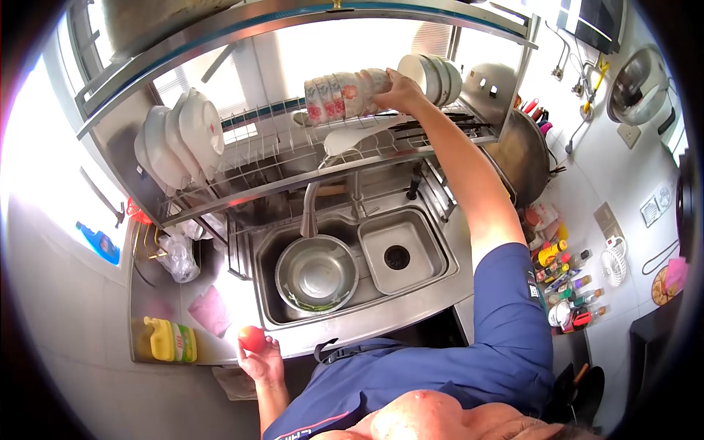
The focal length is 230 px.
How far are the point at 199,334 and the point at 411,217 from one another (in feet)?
3.33

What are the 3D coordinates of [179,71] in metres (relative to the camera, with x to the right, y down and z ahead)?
(-0.456, -0.359, 0.388)

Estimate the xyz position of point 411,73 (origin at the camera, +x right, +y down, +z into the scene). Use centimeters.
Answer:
(16.3, -35.7, 51.2)

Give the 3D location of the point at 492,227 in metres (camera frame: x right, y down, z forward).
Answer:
(0.202, 0.030, 0.274)

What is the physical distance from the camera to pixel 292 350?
0.60 metres

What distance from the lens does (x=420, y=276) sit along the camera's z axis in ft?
2.84

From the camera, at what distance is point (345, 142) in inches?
18.06

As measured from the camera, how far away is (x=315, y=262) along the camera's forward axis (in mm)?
951

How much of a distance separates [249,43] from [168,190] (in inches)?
14.89

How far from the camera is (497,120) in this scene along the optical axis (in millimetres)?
459

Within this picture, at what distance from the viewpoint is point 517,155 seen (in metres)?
0.61

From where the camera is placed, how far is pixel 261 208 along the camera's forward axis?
0.66 m

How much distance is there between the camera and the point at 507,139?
0.64 m

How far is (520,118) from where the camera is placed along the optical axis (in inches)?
21.65

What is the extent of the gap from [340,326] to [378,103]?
2.100 ft

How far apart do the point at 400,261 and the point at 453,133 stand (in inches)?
26.78
